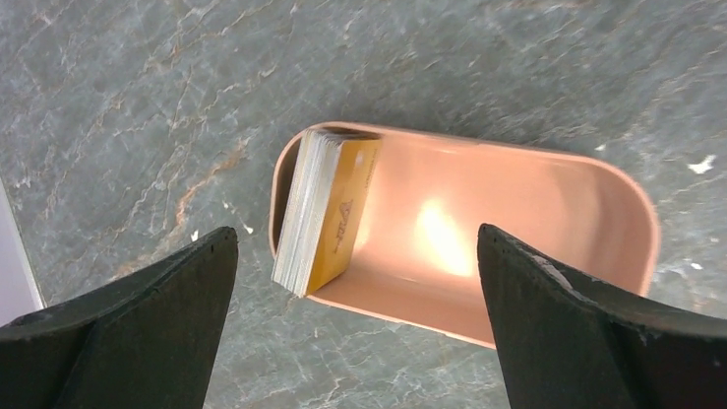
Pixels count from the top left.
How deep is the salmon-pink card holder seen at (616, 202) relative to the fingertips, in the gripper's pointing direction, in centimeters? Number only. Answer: 4.4
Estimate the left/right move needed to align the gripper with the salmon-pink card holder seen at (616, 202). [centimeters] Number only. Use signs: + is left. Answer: -12.9
